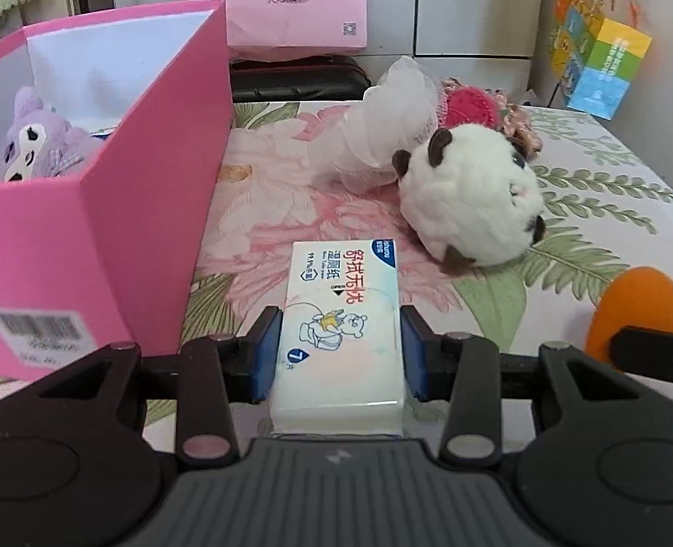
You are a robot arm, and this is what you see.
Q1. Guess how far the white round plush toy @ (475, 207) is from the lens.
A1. 207 mm

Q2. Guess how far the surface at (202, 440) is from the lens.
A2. 67 mm

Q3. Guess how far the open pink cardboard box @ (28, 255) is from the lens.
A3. 122 mm

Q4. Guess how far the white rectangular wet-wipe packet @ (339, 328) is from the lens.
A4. 144 mm

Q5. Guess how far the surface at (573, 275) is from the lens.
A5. 244 mm

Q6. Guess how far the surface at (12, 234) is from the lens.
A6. 116 mm

